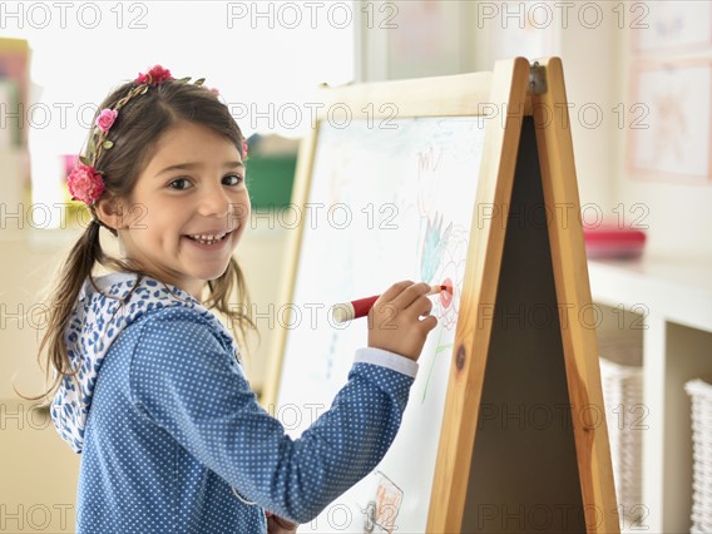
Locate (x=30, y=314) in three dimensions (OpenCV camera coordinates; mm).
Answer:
(-795, 115, 2401)

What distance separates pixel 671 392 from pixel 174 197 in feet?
3.30

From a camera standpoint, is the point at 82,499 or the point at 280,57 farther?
the point at 280,57

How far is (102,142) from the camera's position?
1154 millimetres

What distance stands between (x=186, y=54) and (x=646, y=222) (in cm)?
125

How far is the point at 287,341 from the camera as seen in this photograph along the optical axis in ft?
6.02

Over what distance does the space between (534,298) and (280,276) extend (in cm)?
148

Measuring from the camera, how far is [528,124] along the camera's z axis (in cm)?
116

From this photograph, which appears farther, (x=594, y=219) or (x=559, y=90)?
(x=594, y=219)

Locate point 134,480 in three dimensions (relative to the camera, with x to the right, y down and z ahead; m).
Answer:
(-0.23, 0.23, 1.04)

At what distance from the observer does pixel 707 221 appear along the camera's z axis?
83.2 inches

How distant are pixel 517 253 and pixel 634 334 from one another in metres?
1.12

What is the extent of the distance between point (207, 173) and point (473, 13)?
6.15 ft

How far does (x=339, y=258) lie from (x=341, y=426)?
66 cm

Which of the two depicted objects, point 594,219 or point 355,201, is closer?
point 355,201

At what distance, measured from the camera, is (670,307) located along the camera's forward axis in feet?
5.31

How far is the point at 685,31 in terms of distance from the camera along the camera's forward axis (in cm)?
215

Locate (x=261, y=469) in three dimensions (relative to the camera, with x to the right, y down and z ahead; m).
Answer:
(-0.09, 0.20, 0.96)

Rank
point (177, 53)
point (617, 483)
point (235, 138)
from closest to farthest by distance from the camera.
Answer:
1. point (235, 138)
2. point (617, 483)
3. point (177, 53)

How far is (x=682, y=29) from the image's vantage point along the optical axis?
2.16m

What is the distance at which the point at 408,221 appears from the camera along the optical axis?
138 cm

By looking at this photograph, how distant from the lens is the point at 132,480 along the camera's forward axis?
1.04 metres

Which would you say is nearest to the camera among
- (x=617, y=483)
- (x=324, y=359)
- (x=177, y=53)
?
(x=324, y=359)
